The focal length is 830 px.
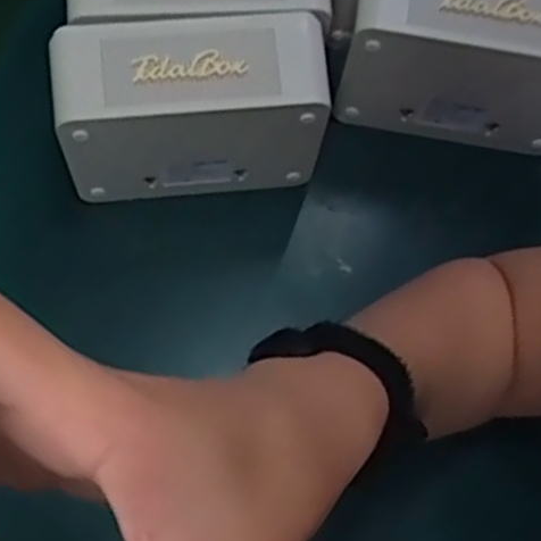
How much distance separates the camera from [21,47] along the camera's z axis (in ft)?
1.716

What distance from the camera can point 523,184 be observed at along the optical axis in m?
0.514

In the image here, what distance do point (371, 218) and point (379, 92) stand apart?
0.080 metres

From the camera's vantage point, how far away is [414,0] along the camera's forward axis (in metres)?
0.425

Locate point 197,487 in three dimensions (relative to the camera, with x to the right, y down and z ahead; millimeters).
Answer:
(-16, 48, 183)

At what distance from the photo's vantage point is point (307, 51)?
1.360 ft

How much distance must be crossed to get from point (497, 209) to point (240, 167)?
6.62 inches

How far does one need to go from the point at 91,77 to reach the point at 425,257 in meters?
0.244

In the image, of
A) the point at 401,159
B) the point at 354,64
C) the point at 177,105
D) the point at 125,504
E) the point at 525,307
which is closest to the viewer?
the point at 125,504

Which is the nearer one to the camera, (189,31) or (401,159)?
(189,31)

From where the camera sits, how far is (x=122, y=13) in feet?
1.373

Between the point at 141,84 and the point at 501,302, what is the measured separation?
0.199 metres

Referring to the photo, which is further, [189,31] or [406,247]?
[406,247]

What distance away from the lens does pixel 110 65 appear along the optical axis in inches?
15.97

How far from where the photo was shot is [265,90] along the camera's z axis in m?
0.407

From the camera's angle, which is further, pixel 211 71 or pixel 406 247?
pixel 406 247

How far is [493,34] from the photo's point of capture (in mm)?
423

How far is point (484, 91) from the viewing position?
46.2cm

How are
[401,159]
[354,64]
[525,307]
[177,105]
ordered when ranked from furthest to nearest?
[401,159], [354,64], [177,105], [525,307]

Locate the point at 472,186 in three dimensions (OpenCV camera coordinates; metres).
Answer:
(0.125, -0.052, 0.517)

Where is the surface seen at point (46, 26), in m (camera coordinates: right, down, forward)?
(-0.137, -0.149, 0.503)

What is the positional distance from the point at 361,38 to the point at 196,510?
311 mm

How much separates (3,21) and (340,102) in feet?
0.714
